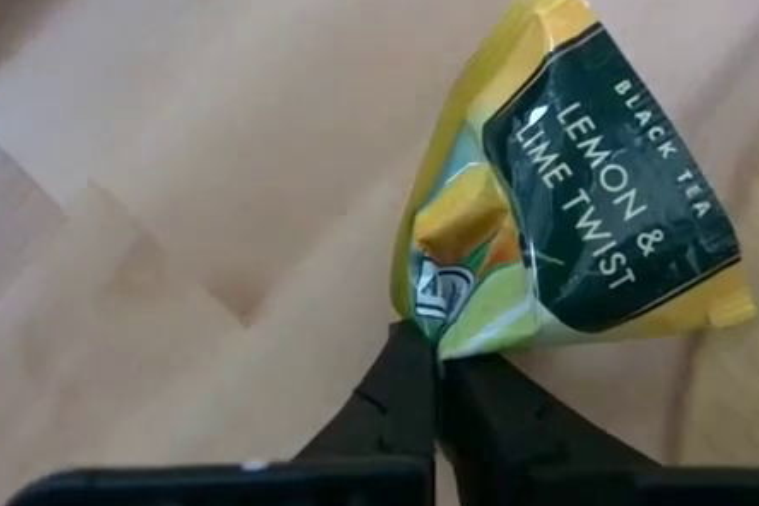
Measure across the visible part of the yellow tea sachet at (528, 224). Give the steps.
True span ~ 5.4 cm
Endpoints: (398, 311), (674, 127)
Apparent span = sqrt((674 - 398)**2 + (311 - 127)**2) = 332 px
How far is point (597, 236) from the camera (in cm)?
7.9
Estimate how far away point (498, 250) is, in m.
0.089
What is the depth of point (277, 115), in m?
0.105
